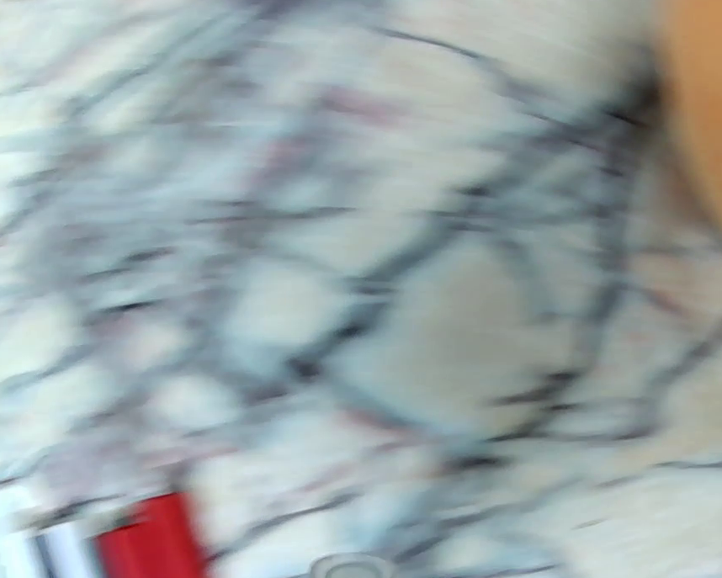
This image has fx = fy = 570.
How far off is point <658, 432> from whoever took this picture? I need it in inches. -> 5.4 in
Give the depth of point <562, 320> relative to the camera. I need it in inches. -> 6.0 in
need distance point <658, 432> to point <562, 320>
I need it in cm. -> 4.3 cm
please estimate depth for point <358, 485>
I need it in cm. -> 16.3 cm
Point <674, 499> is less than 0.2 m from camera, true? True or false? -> True
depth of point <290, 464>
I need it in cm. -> 17.1 cm
